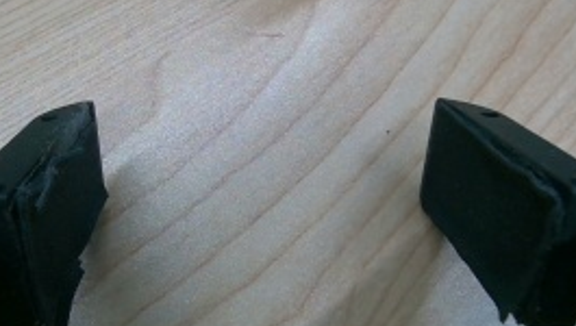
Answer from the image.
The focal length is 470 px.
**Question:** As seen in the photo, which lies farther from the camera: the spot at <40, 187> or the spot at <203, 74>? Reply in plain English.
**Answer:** The spot at <203, 74>.

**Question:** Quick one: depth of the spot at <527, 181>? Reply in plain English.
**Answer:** The spot at <527, 181> sits about 7.0 cm away.

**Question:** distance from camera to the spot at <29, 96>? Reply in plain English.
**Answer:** The spot at <29, 96> sits about 10.8 cm away.

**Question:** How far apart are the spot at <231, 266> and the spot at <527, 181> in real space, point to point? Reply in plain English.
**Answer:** 5.7 cm

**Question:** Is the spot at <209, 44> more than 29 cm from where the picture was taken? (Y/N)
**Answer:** N

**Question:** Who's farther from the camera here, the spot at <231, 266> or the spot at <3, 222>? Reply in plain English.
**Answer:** The spot at <231, 266> is the farther one.

